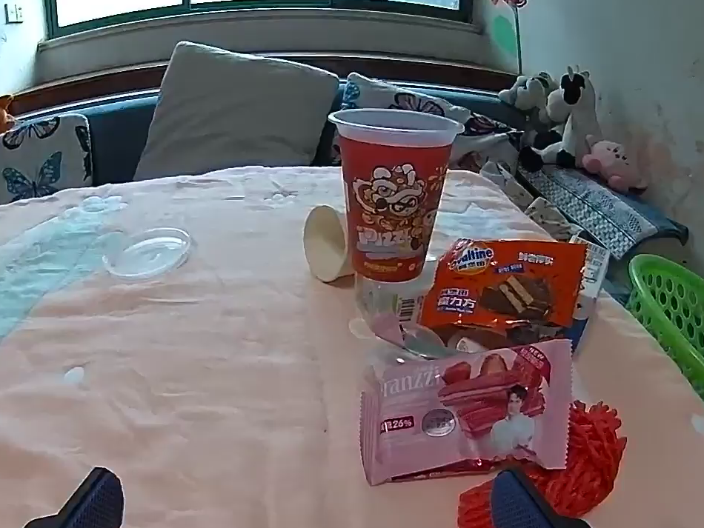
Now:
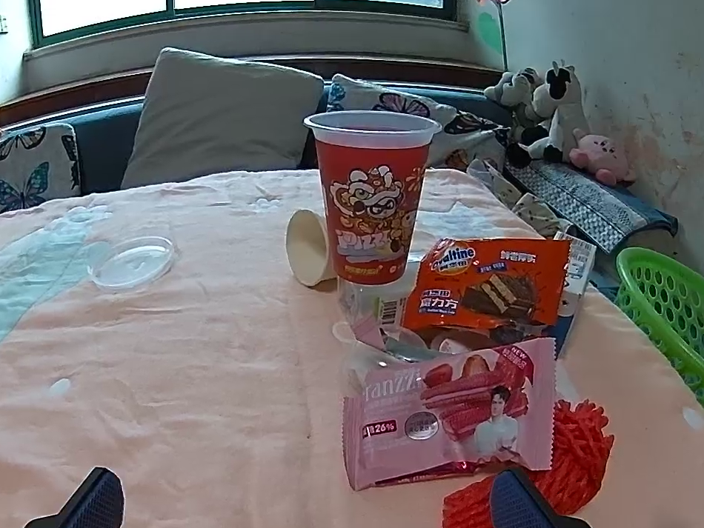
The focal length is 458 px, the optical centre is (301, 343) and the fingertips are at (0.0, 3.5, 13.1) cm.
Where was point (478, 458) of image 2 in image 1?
[494, 456]
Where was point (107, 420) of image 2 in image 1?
[121, 409]
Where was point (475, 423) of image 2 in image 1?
[491, 421]
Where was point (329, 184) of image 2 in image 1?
[352, 181]
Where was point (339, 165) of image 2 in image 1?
[363, 162]
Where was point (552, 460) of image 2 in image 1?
[567, 459]
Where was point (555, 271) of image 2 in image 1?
[572, 274]
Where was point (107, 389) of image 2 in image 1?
[121, 379]
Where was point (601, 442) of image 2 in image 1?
[614, 443]
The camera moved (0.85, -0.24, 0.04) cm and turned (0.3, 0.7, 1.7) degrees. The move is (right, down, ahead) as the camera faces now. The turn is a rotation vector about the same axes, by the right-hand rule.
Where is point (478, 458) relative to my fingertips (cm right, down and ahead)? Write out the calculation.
Same point in image 1: (494, 456)
Lens distortion: too large to triangulate
Estimated depth ≈ 22.7 cm
Right of the camera ≈ 9.5 cm
Down from the camera ≈ 6.2 cm
Offset = (right, down, depth) - fingertips = (9.5, 6.2, 22.7) - (0.0, 3.5, 13.1) = (9.5, 2.7, 9.6) cm
Would the fingertips close on that exact spot? no
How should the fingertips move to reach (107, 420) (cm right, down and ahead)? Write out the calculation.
Same point in image 1: (121, 409)
Lens distortion: too large to triangulate
Estimated depth ≈ 28.2 cm
Right of the camera ≈ -13.0 cm
Down from the camera ≈ 5.1 cm
Offset = (right, down, depth) - fingertips = (-13.0, 5.1, 28.2) - (0.0, 3.5, 13.1) = (-13.0, 1.6, 15.1) cm
Would the fingertips close on that exact spot? no
